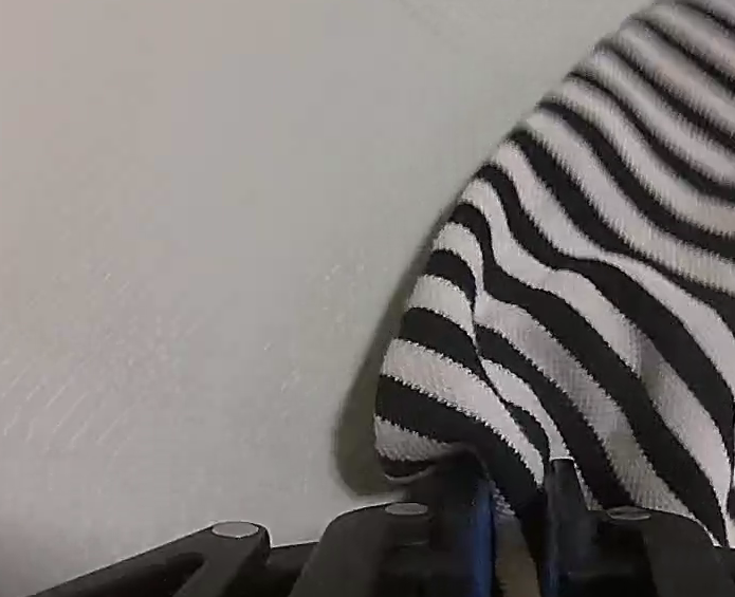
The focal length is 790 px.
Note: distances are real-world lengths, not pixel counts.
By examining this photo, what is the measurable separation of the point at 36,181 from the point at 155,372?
0.053 meters

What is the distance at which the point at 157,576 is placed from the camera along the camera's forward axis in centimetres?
8.9

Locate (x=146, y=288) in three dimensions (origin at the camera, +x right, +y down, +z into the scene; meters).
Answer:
(-0.050, -0.002, 0.173)

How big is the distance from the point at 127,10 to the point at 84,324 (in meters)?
0.083

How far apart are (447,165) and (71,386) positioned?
108mm

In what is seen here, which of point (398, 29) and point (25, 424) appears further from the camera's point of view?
point (398, 29)

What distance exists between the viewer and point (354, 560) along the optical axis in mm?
92

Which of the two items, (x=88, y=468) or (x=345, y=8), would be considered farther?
(x=345, y=8)

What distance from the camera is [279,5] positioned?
0.670ft

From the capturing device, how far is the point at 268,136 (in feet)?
0.630

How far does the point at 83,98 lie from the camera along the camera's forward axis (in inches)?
7.13

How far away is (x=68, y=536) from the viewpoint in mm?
153

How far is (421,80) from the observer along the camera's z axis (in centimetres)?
20.9

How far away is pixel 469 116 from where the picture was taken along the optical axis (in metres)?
0.209

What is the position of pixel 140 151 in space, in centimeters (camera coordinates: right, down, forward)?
(-5.5, -3.4, 18.2)

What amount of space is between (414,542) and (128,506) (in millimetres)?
81

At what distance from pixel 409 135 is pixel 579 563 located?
131mm

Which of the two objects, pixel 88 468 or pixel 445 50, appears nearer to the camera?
pixel 88 468

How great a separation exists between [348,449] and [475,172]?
0.080m

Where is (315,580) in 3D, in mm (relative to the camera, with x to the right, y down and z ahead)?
(-7, 32, 87)

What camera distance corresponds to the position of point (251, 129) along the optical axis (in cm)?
19.1
